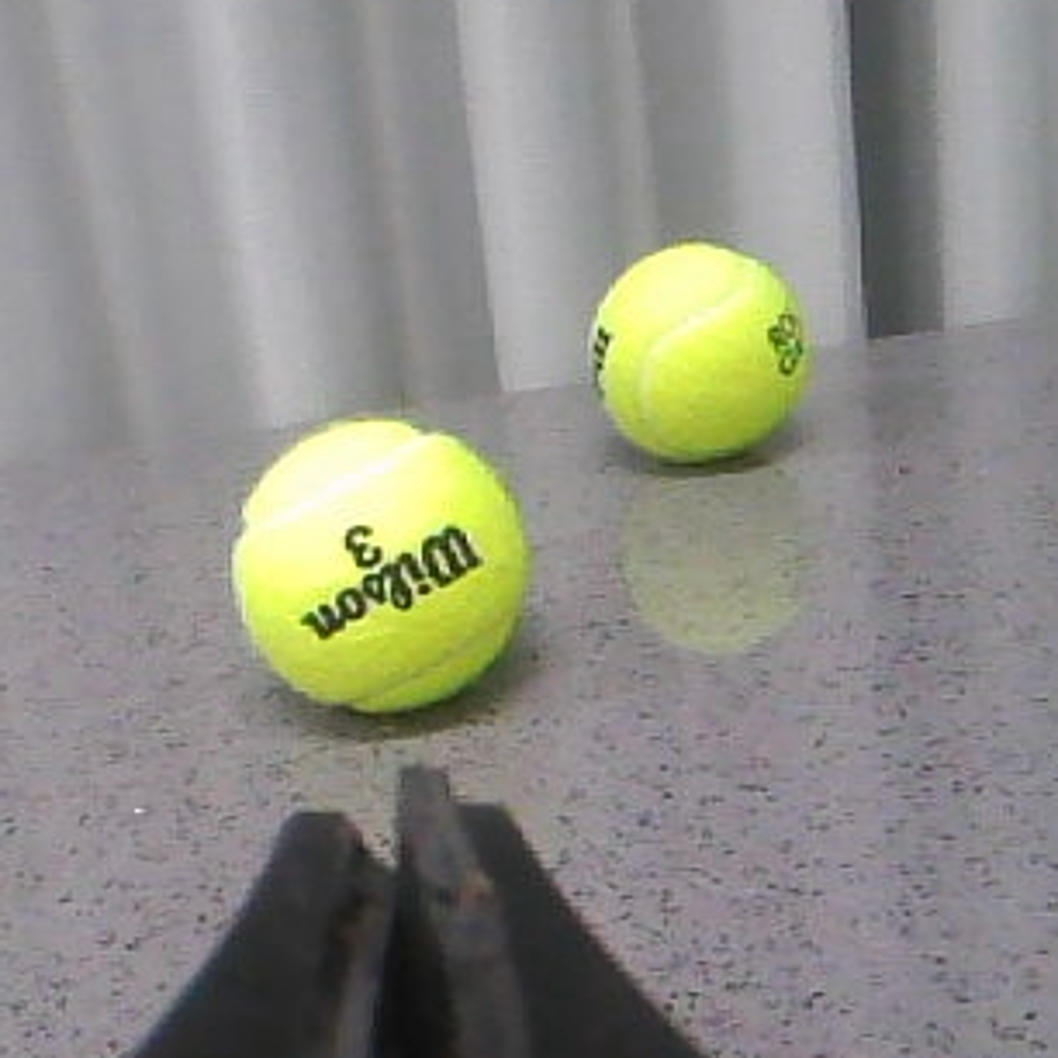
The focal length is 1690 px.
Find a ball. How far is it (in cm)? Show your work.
Location: (378, 561)
Edges: (233, 565), (527, 565)
Apparent span = 527 - 233 = 294 px
Real span ≈ 6.7 cm
Distance = focal length · real span / apparent span = 1690 · 6.7 / 294 = 38.5 cm
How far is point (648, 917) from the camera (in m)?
0.301
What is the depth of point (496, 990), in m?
0.092
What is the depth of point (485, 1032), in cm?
8.8
